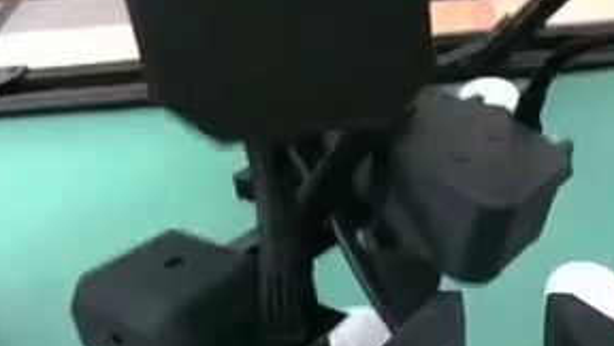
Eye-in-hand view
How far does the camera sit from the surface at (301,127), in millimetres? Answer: 154 millimetres
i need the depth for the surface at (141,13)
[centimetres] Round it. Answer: 14 centimetres
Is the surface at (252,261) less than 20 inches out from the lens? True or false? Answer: true
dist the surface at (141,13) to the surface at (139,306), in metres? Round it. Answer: 0.09 metres
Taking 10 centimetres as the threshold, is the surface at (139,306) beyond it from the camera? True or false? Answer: true
